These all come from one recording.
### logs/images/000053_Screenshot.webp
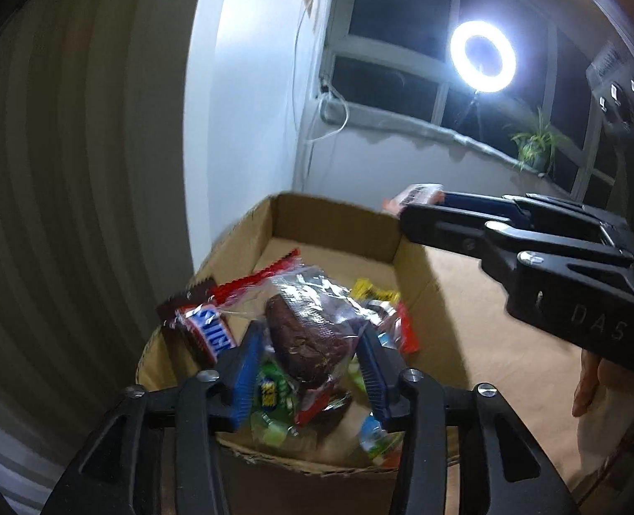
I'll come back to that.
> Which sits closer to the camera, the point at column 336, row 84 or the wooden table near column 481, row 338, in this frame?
the wooden table near column 481, row 338
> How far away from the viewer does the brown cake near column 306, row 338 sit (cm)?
10.1 centimetres
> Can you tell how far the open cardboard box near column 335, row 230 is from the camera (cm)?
30.4 centimetres
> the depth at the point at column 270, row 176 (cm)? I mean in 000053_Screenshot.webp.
40.7 centimetres
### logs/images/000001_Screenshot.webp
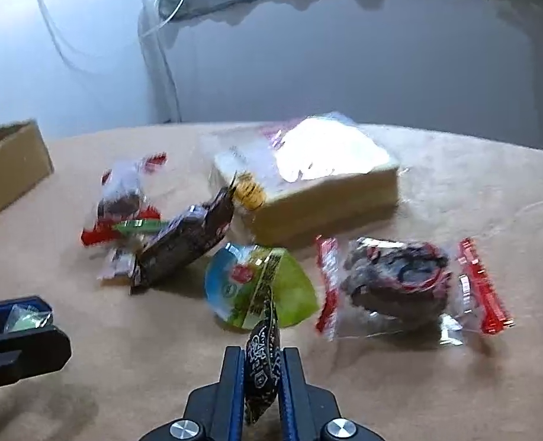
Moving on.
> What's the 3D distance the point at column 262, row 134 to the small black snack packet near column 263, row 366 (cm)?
16.2 centimetres
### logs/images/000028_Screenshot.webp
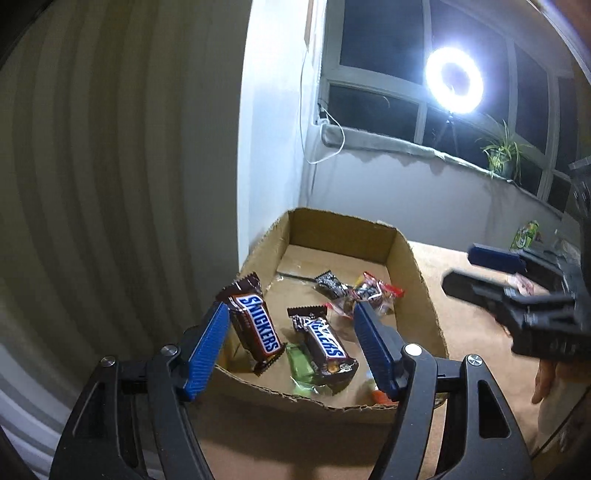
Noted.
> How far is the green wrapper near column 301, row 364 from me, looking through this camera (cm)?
17.4 centimetres
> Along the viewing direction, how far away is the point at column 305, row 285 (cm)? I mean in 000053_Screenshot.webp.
11.7 centimetres
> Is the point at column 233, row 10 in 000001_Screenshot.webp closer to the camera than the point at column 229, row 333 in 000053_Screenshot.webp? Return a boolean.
false
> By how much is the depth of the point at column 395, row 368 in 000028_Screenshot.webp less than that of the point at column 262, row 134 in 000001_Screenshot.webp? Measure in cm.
16.7 centimetres
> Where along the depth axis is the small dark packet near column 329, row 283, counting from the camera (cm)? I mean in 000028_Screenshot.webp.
26.7 centimetres
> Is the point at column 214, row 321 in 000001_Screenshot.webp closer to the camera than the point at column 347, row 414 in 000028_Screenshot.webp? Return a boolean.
false
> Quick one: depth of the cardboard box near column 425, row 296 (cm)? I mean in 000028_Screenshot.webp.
18.7 centimetres
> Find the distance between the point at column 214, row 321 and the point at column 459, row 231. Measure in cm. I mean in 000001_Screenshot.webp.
14.9 centimetres
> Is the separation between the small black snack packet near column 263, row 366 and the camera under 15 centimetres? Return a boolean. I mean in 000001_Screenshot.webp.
true
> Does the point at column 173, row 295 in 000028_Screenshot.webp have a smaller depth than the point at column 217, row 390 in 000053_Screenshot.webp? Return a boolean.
false
